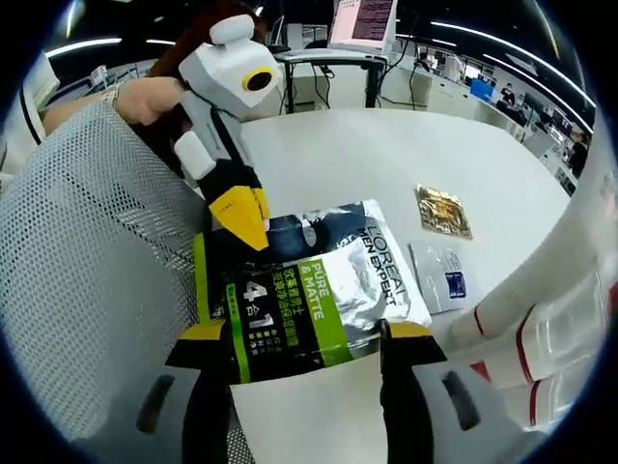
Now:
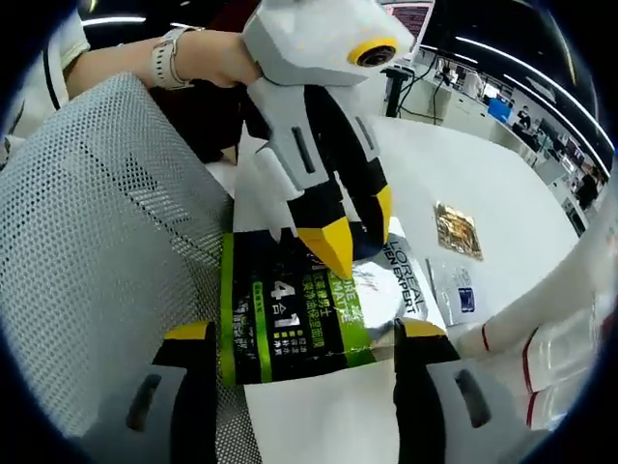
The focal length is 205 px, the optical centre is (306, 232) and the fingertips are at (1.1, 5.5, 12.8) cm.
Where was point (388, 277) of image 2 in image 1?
[365, 268]
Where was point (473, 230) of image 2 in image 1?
[460, 209]
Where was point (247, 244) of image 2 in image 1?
[217, 245]
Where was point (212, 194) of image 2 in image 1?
[192, 207]
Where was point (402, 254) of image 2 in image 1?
[381, 240]
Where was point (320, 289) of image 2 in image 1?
[291, 287]
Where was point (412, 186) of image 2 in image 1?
[395, 174]
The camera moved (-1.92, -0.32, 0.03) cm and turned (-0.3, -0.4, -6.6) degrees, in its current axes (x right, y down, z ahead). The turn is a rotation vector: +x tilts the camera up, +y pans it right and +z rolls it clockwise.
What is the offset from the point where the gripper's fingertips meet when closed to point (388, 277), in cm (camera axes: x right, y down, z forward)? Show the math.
In image 1: (365, 268)
Lens distortion: too large to triangulate
Depth by eye ≈ 14.3 cm
Right of the camera ≈ 6.2 cm
Down from the camera ≈ 3.4 cm
Offset = (right, down, depth) - fingertips = (6.2, 3.4, 14.3) - (1.1, 5.5, 12.8) = (5.1, -2.1, 1.5) cm
If I closed now, would that point be between the fingertips? no
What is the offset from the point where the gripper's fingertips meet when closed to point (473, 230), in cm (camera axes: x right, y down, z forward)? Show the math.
In image 1: (460, 209)
Lens distortion: too large to triangulate
Depth by eye ≈ 18.1 cm
Right of the camera ≈ 19.7 cm
Down from the camera ≈ -0.2 cm
Offset = (right, down, depth) - fingertips = (19.7, -0.2, 18.1) - (1.1, 5.5, 12.8) = (18.6, -5.7, 5.3) cm
If I closed now, would that point be between the fingertips? no
